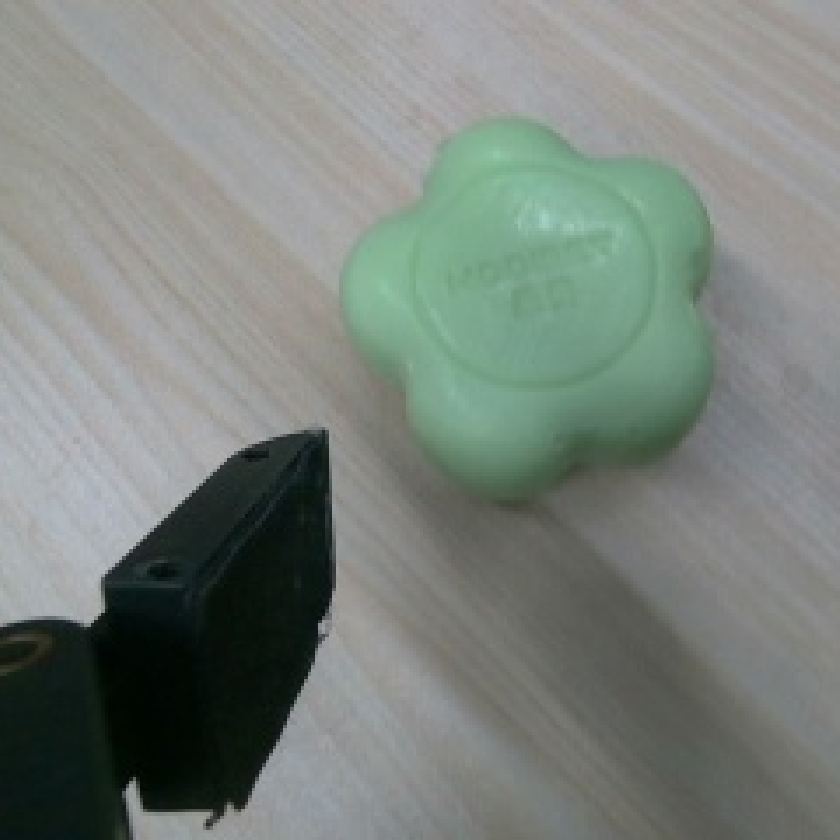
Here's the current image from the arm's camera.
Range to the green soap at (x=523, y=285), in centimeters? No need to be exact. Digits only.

12

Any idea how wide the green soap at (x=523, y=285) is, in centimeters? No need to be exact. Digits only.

6

